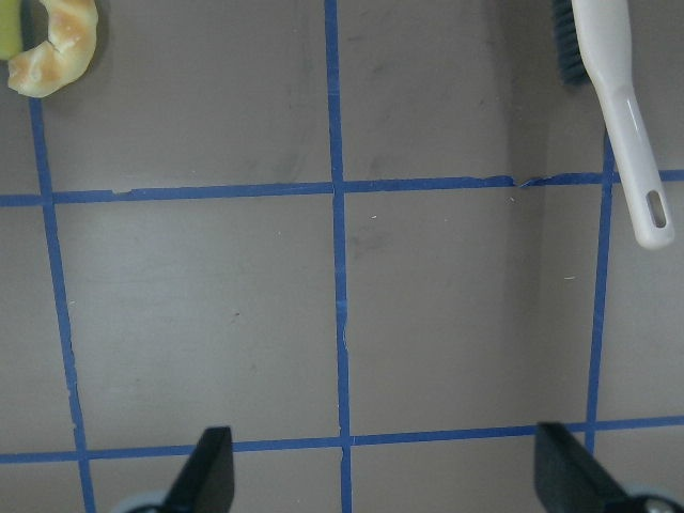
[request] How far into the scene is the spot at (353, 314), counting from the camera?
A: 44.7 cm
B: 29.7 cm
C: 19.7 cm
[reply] A
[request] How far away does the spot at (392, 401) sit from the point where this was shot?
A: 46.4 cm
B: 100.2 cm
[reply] A
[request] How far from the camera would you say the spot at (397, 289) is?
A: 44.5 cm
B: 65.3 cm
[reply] A
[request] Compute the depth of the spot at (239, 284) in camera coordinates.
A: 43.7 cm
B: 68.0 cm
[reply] A
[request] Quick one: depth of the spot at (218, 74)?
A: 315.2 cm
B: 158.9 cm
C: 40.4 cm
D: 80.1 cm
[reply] C
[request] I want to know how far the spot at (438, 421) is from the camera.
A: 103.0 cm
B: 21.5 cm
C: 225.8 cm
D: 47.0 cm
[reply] D
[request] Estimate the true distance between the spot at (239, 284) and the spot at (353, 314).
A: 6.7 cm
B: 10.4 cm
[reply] B
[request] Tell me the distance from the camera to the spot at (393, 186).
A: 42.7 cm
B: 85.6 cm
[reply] A
